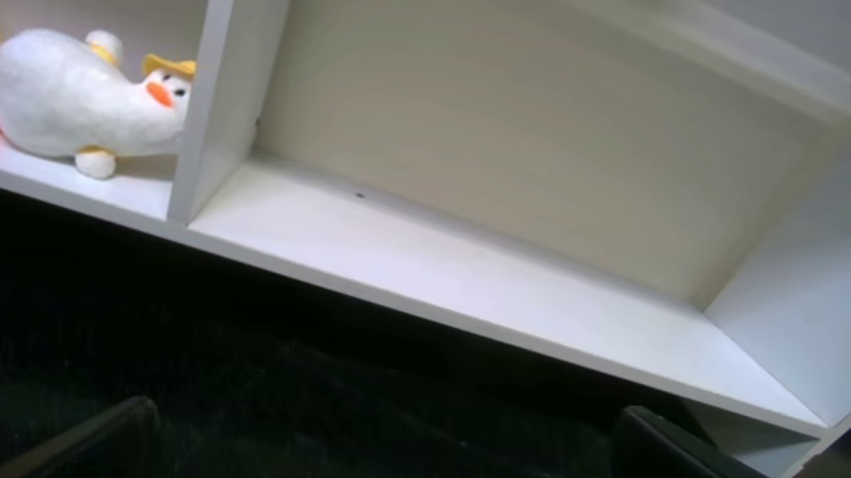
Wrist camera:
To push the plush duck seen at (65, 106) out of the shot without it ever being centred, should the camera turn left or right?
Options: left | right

right

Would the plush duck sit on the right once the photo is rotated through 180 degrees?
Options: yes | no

yes

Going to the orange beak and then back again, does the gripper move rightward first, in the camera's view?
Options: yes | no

no

